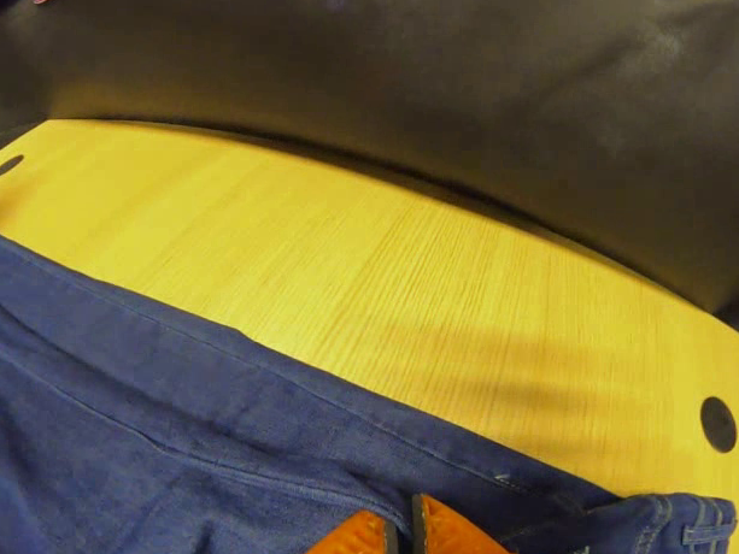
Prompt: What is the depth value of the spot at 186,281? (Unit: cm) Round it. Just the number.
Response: 22

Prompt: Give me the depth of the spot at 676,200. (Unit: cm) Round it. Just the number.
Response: 23

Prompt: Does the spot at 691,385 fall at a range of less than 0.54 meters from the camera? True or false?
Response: true

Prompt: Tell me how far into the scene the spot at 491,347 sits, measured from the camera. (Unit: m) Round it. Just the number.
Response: 0.22

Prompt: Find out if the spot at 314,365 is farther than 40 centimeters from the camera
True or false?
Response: false

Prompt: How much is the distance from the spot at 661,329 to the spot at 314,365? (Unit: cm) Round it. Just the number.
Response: 28

